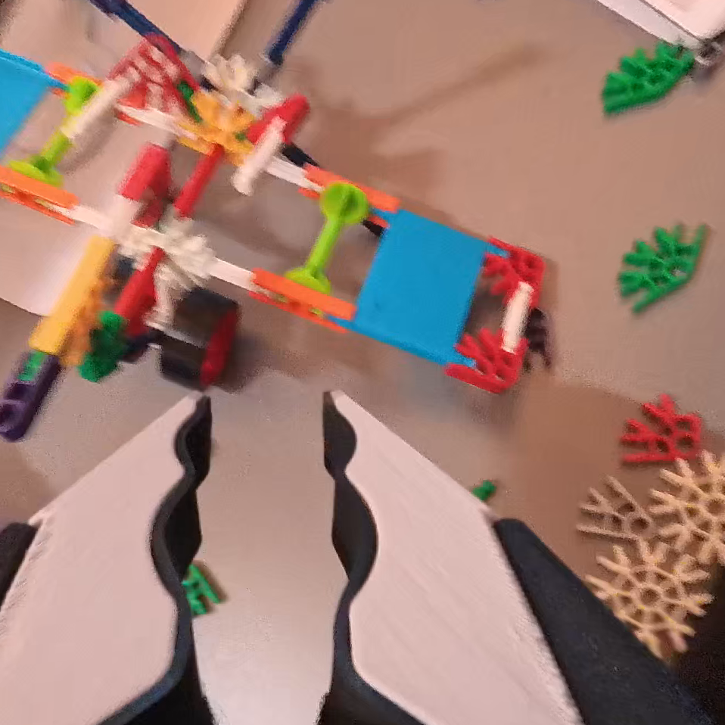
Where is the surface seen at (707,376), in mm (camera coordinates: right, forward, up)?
(120, 238, -9)

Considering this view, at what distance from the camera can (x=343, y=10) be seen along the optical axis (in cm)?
34.3

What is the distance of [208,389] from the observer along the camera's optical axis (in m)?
0.283

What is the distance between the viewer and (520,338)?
0.771 feet

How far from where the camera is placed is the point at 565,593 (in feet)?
0.268

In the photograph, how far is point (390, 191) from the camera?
0.298m

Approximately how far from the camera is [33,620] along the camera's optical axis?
0.068m

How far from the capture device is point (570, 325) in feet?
0.840

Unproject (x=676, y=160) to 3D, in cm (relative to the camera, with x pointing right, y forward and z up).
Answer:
(11.7, 27.2, 7.3)

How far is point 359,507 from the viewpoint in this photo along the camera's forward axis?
0.099 metres

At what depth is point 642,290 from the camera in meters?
0.255
